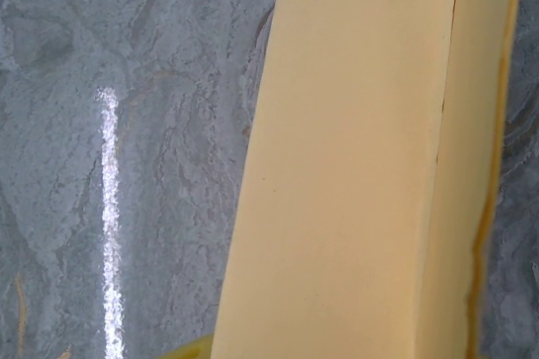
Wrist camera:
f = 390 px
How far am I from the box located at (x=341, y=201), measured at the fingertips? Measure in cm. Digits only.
4.2
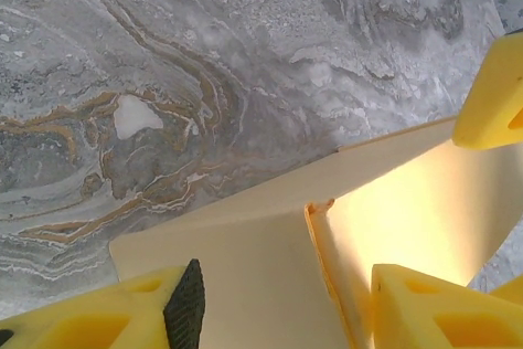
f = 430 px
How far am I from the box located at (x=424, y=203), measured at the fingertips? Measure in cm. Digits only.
4.9
